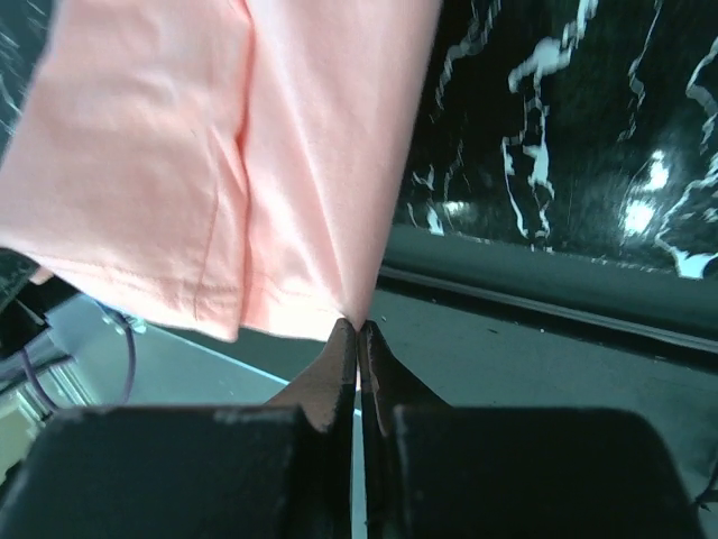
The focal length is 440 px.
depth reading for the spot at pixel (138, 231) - 19.0cm
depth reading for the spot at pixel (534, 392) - 23.7cm
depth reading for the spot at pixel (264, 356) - 36.3cm
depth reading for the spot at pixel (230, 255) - 18.2cm
